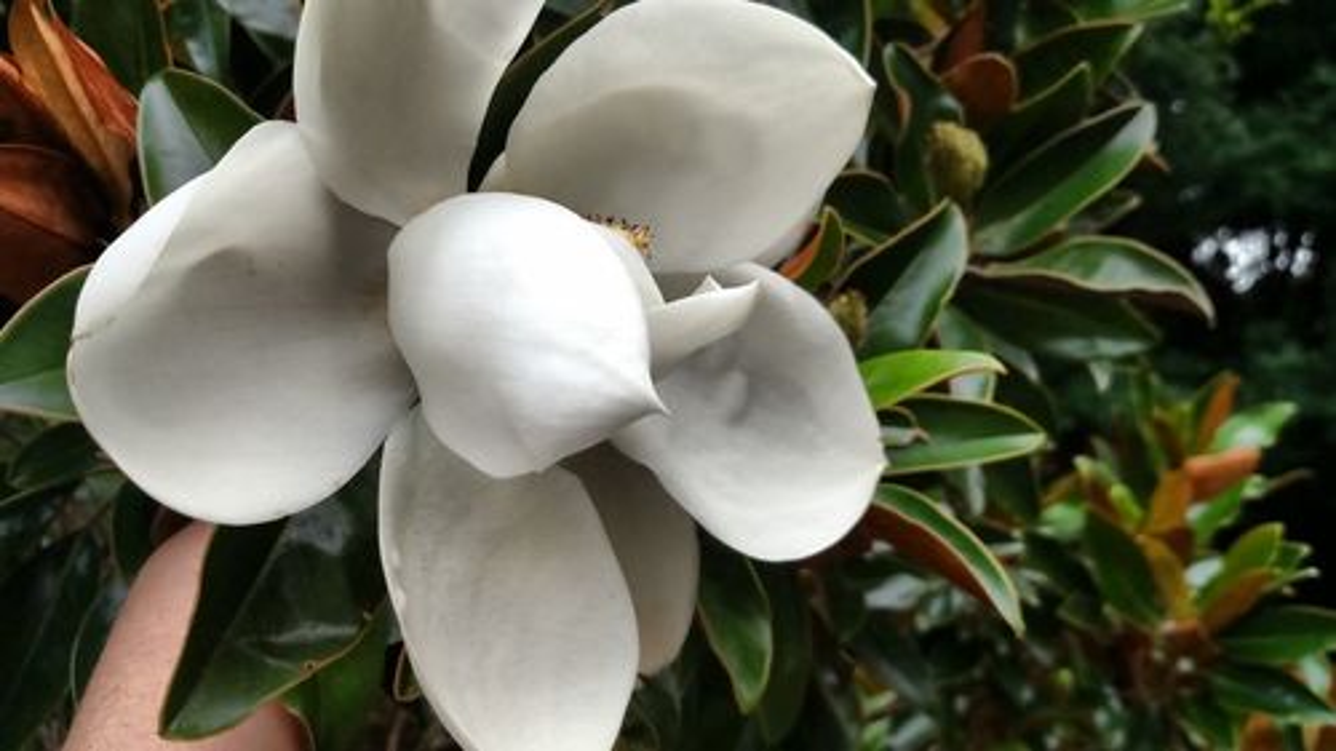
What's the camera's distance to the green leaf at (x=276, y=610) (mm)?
Approximately 699 millimeters
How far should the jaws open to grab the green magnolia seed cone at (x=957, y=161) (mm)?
Approximately 36 millimeters
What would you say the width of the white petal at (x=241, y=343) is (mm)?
Approximately 90 millimeters
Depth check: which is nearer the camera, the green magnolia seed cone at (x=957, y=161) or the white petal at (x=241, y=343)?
The white petal
